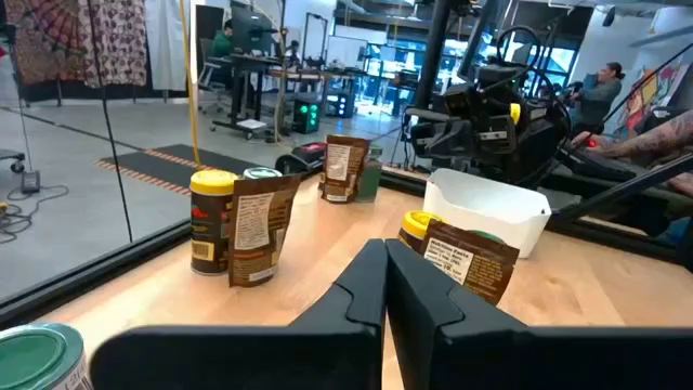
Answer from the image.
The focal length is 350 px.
**Question:** Would the yellow-lidded jar at column 212, row 182 remain out ahead of the end effector after it moves 0.3 metres forward?
**Answer:** No.

**Question:** Is the yellow lid at column 415, row 223 less than 0.32 metres from the gripper's fingertips?
**Answer:** Yes.

**Question:** What advance is still needed to bring the fingertips level with the brown packet at column 263, row 195?
**Answer:** 0.235 metres.

**Question:** Please estimate the fingertips' distance from the green-lidded jar at column 41, row 347.
**Answer:** 0.152 metres.

**Question:** Q: lateral offset of the yellow-lidded jar at column 212, row 182 from the end effector's fingertips.
**Answer:** Left by 0.148 metres.

**Question:** which way to nudge the arm for the brown packet at column 263, row 195, left or right
**Answer:** Left.

